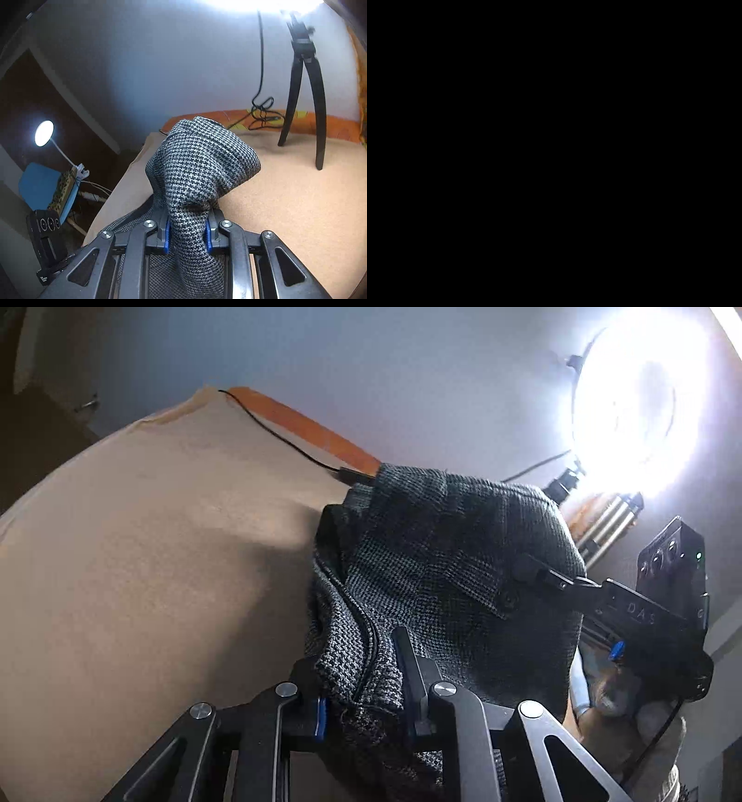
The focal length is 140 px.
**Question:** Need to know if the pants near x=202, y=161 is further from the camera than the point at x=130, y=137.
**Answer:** No.

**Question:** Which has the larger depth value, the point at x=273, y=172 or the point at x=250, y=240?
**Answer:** The point at x=273, y=172.

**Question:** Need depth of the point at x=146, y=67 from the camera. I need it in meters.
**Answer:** 0.373 meters.

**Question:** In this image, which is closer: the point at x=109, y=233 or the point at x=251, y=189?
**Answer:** The point at x=109, y=233.

